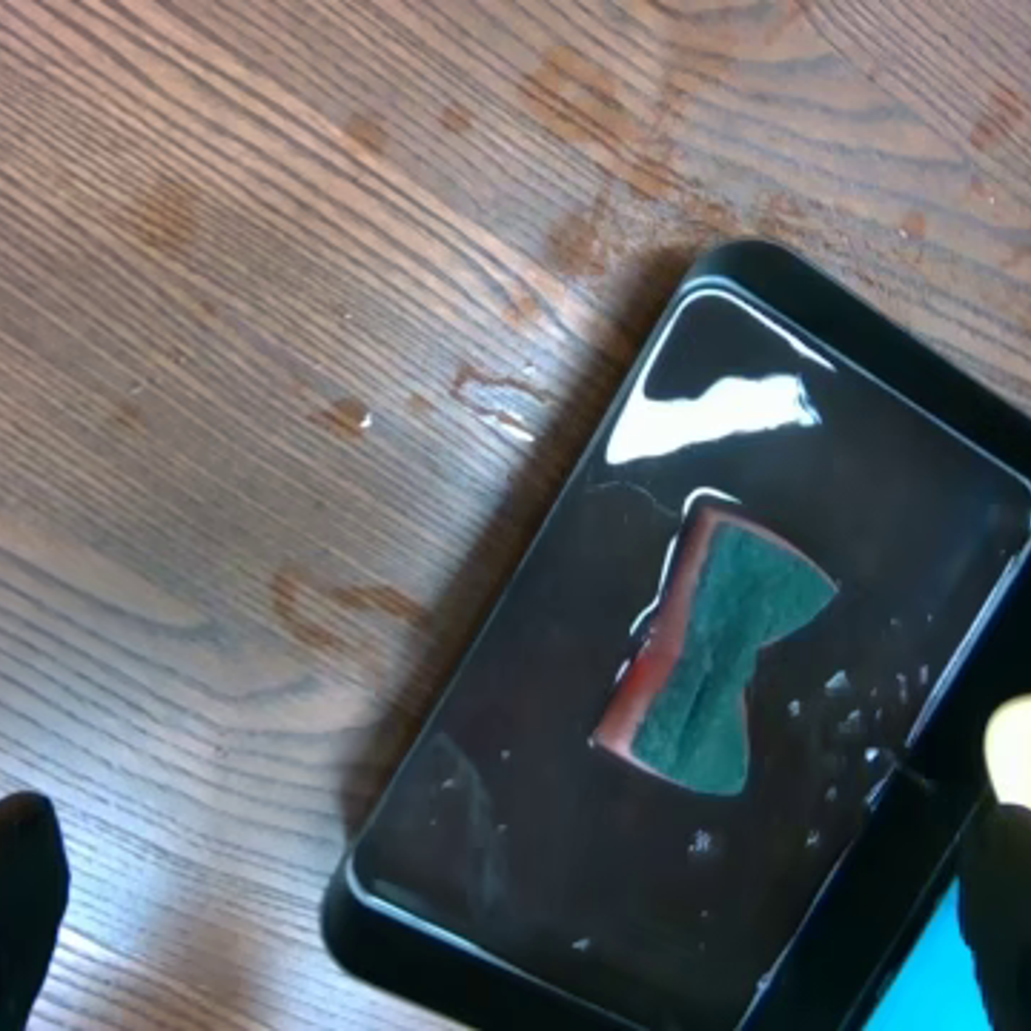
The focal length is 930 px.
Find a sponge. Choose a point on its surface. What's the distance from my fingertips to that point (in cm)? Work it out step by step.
Where the fingertips would meet: at (507, 847), depth ≈ 9.5 cm
Sponge: at (746, 588), depth ≈ 34.1 cm
Forward = object depth - fingertip depth = 34.1 - 9.5 = 24.6 cm
Right of the fingertips ≈ 8.5 cm
Down from the fingertips ≈ -0.8 cm
Distance = sqrt(forward^2 + right^2 + down^2) = sqrt(24.6^2 + 8.5^2 + (-0.8)^2) = 26.0 cm
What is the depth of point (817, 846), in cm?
35.9
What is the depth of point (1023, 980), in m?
0.09
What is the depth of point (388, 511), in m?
0.32
